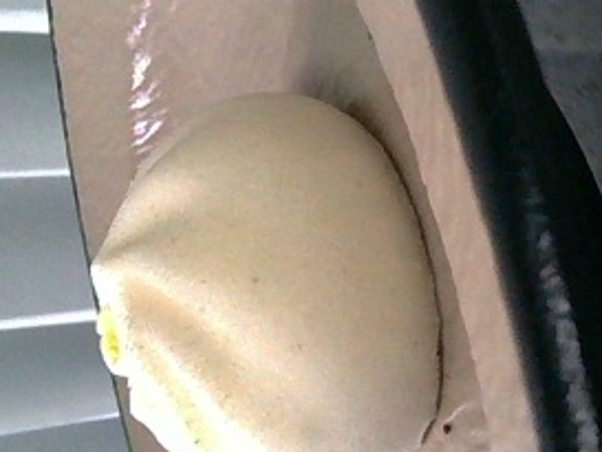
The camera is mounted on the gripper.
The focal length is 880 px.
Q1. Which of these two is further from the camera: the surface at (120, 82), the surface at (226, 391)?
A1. surface at (120, 82)

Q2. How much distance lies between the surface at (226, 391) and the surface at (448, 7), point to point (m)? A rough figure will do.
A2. 0.07

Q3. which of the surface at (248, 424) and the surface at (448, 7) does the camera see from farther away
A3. surface at (248, 424)

